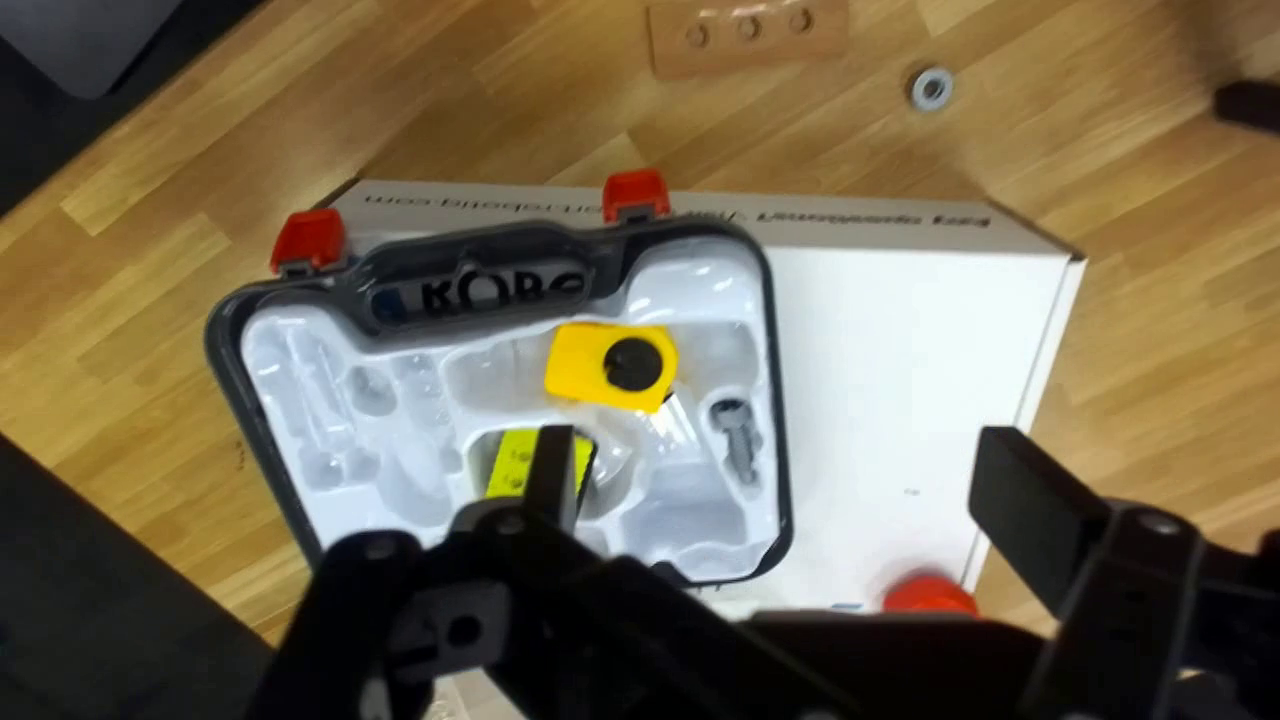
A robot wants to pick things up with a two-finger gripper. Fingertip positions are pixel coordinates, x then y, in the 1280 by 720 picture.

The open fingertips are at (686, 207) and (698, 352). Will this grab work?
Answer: Yes

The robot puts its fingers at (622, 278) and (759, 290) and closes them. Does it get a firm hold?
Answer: No

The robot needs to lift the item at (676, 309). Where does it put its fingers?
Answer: [[682, 333], [687, 229]]

